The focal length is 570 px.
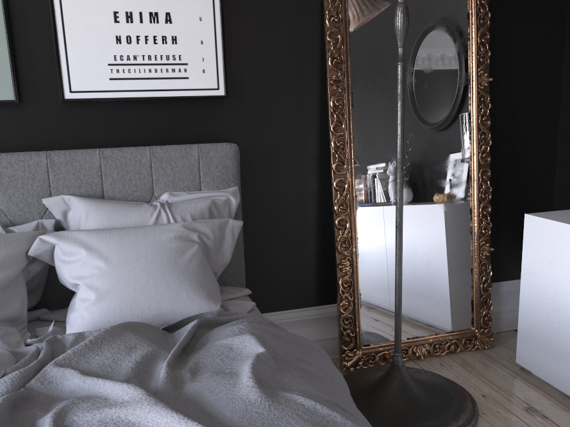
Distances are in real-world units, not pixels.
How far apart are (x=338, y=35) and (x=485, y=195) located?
4.12ft

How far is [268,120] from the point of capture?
304 centimetres

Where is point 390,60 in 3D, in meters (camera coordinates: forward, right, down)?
(3.11, 0.57, -0.83)

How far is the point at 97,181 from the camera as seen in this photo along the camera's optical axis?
2684 millimetres

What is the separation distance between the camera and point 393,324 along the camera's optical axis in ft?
10.6

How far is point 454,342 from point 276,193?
1.39 meters

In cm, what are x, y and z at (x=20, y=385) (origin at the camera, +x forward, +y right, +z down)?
(160, -75, 48)

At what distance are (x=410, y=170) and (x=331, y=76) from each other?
2.25 feet

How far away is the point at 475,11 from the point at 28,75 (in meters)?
2.36

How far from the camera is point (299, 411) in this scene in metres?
1.48

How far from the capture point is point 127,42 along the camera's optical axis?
274 centimetres

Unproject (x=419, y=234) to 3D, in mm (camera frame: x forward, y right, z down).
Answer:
(3237, 770, 123)

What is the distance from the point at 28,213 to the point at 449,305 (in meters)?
2.32

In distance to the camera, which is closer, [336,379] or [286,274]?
[336,379]

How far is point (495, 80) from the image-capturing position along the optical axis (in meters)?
3.38

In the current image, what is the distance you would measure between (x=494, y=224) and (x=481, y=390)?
43.4 inches

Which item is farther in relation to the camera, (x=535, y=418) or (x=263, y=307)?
(x=263, y=307)

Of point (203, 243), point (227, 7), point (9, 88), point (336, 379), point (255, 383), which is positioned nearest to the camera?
point (255, 383)

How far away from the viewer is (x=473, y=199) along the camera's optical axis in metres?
3.30

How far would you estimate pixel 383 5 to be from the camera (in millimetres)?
3071

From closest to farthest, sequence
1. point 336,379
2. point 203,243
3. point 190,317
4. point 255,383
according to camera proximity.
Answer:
point 255,383
point 336,379
point 190,317
point 203,243

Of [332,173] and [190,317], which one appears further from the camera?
[332,173]

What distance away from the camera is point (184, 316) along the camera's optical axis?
223 cm
